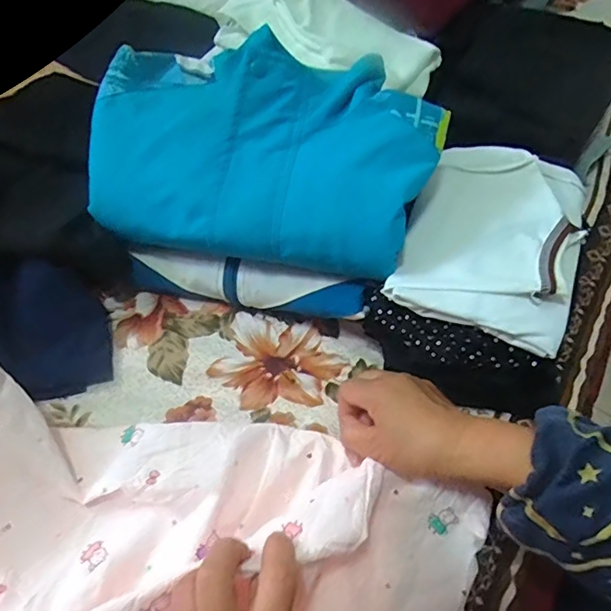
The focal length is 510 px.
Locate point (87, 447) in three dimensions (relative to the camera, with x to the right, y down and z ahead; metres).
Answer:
(-0.176, 0.115, 0.411)

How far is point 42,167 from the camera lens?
0.545 metres

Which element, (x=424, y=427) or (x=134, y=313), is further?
(x=134, y=313)

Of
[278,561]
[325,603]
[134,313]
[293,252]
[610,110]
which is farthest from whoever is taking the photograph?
[610,110]

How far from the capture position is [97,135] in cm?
46.7

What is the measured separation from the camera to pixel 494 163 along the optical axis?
20.01 inches

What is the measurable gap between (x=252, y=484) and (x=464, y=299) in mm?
217

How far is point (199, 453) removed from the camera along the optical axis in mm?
387

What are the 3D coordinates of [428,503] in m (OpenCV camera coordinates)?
(0.093, 0.150, 0.385)

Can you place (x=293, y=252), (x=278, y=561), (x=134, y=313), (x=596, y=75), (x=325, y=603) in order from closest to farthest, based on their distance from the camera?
(x=278, y=561) < (x=325, y=603) < (x=293, y=252) < (x=134, y=313) < (x=596, y=75)

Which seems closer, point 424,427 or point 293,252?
point 424,427

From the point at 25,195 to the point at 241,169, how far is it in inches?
9.53

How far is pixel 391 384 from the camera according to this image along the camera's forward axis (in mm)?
393

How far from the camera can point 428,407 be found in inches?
14.59

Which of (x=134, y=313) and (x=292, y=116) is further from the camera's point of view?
(x=134, y=313)

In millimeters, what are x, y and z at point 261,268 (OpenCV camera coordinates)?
(-40, -34, 468)

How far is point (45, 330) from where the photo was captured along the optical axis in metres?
0.466

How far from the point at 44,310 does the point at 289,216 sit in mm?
245

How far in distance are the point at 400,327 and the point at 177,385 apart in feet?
0.672

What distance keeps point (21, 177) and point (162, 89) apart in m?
0.192

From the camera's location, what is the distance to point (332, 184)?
0.431m

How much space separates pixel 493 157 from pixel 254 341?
303 mm

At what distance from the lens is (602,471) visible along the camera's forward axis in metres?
0.305
